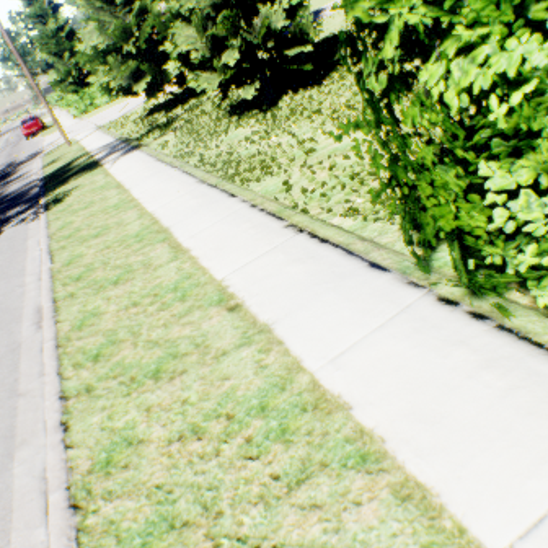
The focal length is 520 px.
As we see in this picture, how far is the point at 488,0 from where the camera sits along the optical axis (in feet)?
7.98

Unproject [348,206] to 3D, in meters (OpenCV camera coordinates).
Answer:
(0.92, -0.89, 6.51)

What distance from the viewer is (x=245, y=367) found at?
441cm

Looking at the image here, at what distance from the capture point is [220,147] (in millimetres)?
12047

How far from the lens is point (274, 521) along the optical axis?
313 cm

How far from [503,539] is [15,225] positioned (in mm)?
14021

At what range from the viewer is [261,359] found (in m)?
4.41

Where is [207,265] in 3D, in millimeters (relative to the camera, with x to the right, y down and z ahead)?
(-824, -149, 6446)

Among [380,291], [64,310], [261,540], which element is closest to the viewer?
[261,540]

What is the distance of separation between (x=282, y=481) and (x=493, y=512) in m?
1.19

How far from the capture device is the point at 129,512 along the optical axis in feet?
11.8

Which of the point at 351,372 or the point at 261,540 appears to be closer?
the point at 261,540

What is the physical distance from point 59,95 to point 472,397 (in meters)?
48.6

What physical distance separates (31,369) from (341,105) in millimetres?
7976

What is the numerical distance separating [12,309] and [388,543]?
7.28 m

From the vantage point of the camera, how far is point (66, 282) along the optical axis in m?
7.94

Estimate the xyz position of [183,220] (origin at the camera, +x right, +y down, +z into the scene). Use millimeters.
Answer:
(-1455, -891, 8249)

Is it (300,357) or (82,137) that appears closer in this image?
(300,357)

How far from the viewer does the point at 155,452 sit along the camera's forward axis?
3.99 m

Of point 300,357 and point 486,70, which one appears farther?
point 300,357

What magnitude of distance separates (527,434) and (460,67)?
1987 millimetres

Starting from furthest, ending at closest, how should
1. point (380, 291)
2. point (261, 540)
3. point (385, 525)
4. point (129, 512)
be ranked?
point (380, 291)
point (129, 512)
point (261, 540)
point (385, 525)

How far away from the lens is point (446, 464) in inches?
118
